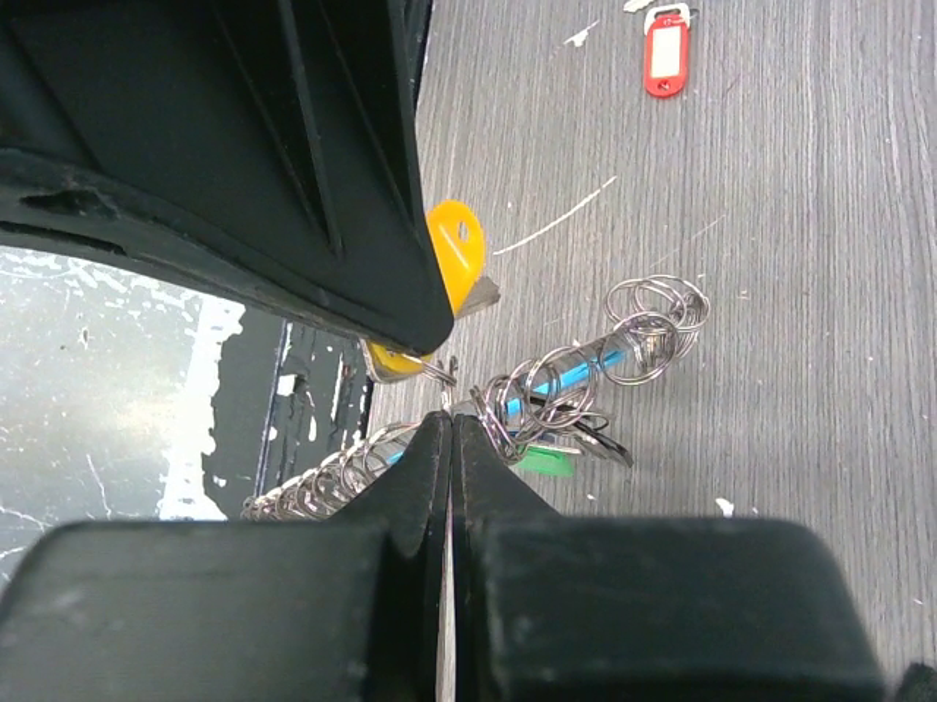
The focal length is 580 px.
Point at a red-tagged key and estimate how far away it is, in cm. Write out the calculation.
Position in the image: (662, 32)
Endpoints: (646, 50), (688, 50)
Size in pixels = 688 − 646 = 42 px
Real size ≈ 2.3 cm
Depth = focal length × real size / size in pixels = 580 × 2.3 / 42 = 31.8 cm
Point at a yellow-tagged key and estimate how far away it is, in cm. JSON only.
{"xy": [457, 234], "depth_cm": 13.6}
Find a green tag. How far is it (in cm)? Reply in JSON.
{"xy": [545, 461], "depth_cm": 29.1}
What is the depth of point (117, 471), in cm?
37.0
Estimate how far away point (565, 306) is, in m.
0.313
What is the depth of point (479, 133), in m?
0.350
